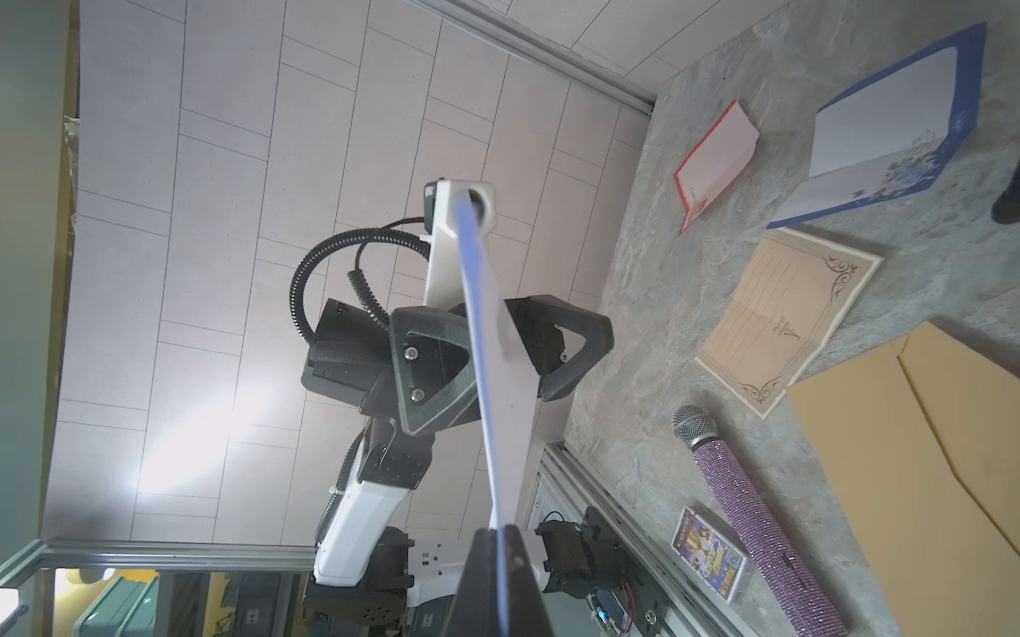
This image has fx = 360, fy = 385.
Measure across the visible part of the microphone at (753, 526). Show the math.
True size ≈ 3.9 cm
Edges: (739, 536), (771, 515)
Size in the image = sqrt((771 - 739)^2 + (536 - 515)^2) = 38 px
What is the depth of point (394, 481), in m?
0.34
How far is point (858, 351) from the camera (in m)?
0.35
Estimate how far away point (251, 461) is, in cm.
74.5
